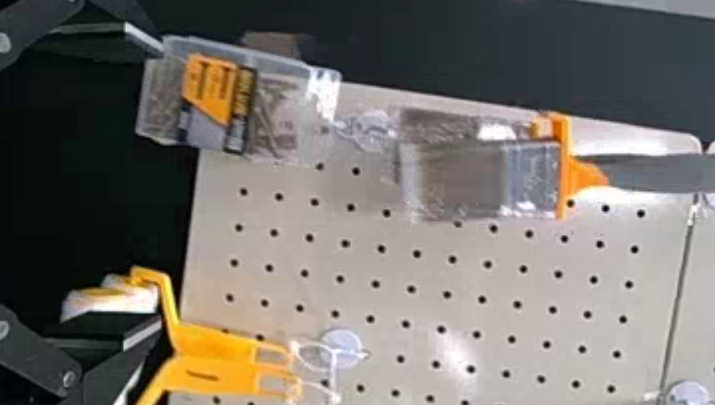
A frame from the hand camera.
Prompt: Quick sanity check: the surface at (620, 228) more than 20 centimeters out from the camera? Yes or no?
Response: Yes.

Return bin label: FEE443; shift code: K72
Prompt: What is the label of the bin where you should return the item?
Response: The return bin label is FEE443.

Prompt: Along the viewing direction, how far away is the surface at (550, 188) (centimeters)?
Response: Roughly 25.2 centimeters.

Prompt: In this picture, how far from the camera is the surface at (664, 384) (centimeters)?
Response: Roughly 35.6 centimeters.

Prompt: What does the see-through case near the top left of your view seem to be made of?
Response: Clear plastic

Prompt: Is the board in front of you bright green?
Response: No, the board is a pale greyish colour.

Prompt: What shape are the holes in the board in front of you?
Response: The holes are small and round.

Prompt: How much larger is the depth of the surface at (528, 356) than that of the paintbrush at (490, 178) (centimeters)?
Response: Roughly 10.5 centimeters.

